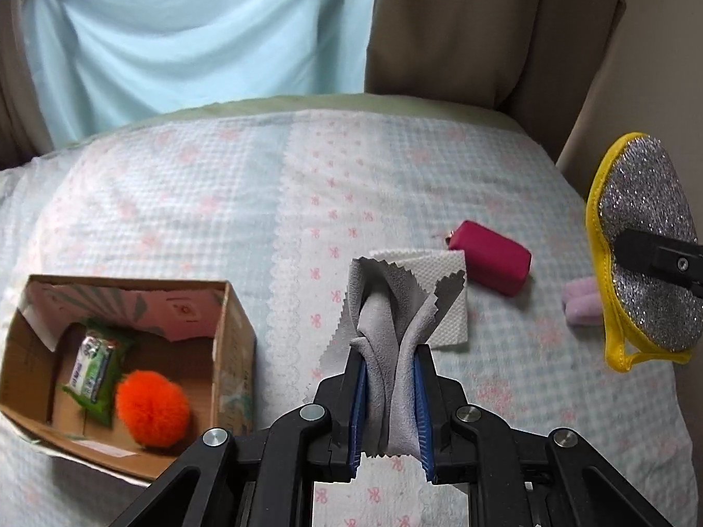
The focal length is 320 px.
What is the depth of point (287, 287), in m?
0.357
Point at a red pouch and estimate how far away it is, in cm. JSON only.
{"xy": [498, 262], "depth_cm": 35.9}
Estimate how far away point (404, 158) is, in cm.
51.5
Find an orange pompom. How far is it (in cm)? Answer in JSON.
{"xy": [153, 407], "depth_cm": 20.0}
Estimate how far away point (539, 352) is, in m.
0.336
